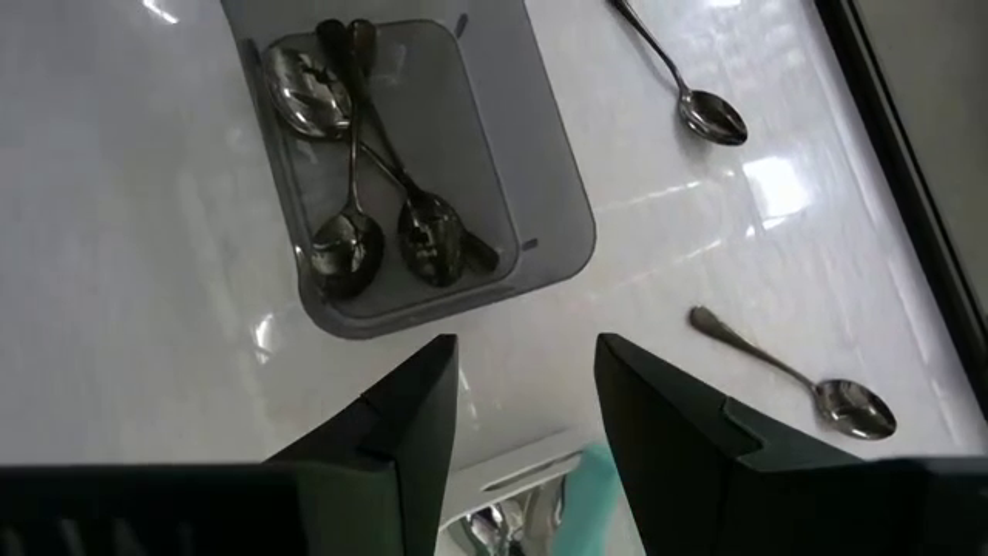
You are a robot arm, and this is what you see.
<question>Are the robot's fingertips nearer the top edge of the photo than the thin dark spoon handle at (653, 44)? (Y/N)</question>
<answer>N</answer>
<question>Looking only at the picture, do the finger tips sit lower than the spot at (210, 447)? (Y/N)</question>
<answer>N</answer>
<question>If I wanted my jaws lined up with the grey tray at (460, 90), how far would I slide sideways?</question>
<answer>3.1 cm left</answer>
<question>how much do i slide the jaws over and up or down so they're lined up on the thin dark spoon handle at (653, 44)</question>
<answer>10.6 cm right, 8.6 cm up</answer>
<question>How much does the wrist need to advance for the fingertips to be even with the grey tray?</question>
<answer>Approximately 24.6 cm</answer>
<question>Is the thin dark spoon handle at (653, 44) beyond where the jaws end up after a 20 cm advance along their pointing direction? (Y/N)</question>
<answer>Y</answer>
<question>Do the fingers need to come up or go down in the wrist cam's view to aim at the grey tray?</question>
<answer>Up</answer>
